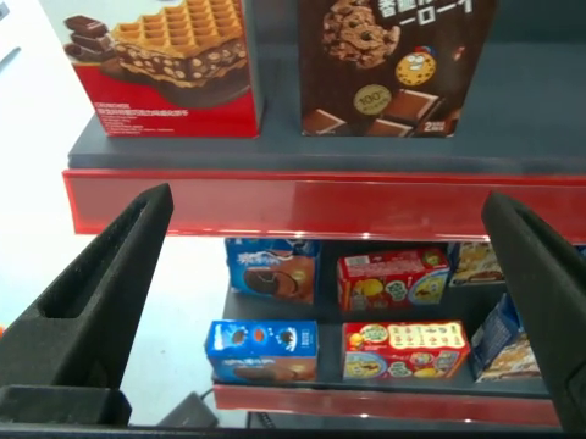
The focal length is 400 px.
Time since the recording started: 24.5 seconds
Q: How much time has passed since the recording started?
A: 24.5 seconds
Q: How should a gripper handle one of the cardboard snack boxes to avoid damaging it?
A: Grip its sides gently, without crushing
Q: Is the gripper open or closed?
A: The gripper is open, with its two fingers spread wide apart.
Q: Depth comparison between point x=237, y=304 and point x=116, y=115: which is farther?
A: Point x=237, y=304
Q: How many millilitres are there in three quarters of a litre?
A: 750 millilitres
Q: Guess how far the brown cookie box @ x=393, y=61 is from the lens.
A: 204 mm
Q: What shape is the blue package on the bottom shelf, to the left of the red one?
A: It is a rectangular box.
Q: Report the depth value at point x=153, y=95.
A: 223 mm
